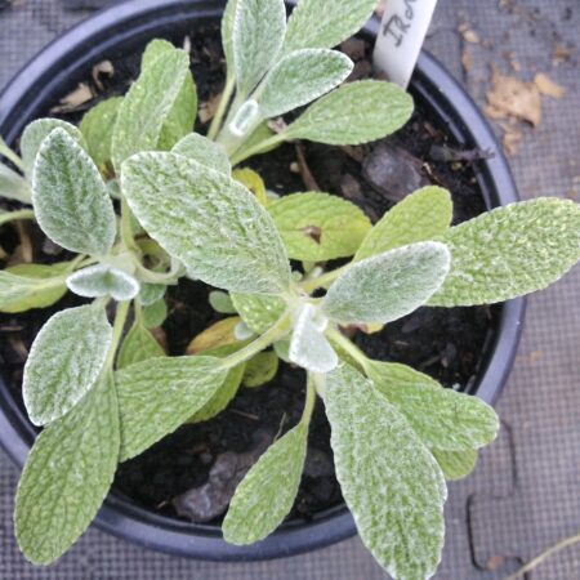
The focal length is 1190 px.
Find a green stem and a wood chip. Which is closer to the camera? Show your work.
Green stem: at (258, 343), depth ≈ 32.6 cm
Wood chip: at (513, 98), depth ≈ 48.7 cm
Depths: 32.6 < 48.7
Closer: green stem
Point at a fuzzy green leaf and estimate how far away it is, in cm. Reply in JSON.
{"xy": [68, 476], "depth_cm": 32.4}
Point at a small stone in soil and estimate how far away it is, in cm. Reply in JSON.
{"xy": [219, 483], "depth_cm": 38.6}
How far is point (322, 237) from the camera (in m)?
0.35
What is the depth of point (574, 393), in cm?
46.7
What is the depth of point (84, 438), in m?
0.33
